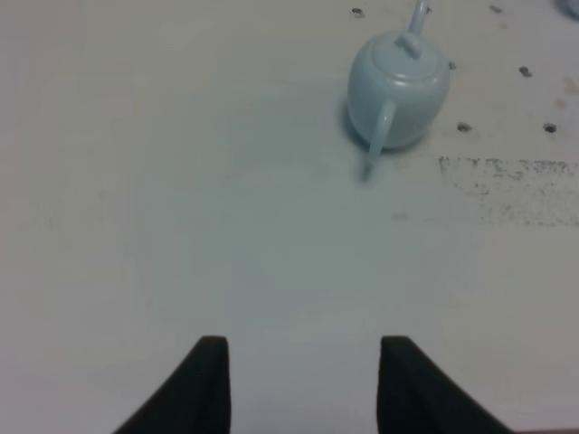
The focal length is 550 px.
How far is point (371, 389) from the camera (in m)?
0.31
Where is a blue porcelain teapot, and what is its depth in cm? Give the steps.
Location: (398, 86)
Edge pixels: (363, 47), (428, 128)
Size in pixels = sqrt((428 - 363)^2 + (128 - 47)^2) = 104 px
Actual size: about 7.0 cm
Distance from the camera = focal length * actual size / size in pixels = 550 * 7.0 / 104 = 37.0 cm
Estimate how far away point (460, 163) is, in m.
0.40
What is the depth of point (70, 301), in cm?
33.8
